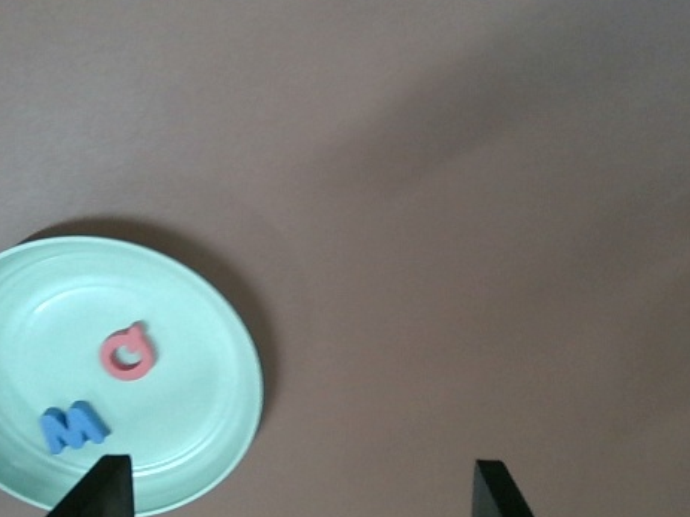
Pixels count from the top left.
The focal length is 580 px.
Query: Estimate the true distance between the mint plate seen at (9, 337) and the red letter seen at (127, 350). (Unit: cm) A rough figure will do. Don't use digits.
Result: seven centimetres
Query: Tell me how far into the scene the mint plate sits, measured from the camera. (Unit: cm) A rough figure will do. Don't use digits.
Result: thirty-six centimetres
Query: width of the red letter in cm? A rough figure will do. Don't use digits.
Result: three centimetres
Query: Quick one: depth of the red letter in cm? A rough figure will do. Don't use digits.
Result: thirty-six centimetres
